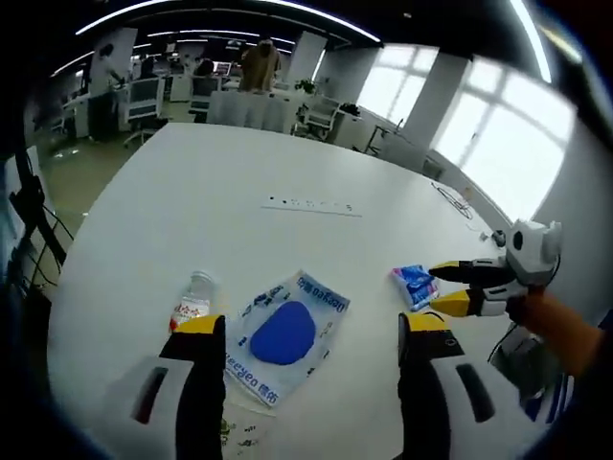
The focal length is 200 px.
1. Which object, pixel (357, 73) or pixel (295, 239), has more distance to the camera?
pixel (357, 73)
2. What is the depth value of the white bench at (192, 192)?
41.8 cm
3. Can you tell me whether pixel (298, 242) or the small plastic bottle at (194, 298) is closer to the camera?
the small plastic bottle at (194, 298)
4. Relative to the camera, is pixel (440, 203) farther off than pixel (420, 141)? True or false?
false
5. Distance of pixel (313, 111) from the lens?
288.3 cm
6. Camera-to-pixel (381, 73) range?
305.3 cm
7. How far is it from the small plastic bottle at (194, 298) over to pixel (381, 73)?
460.2 cm
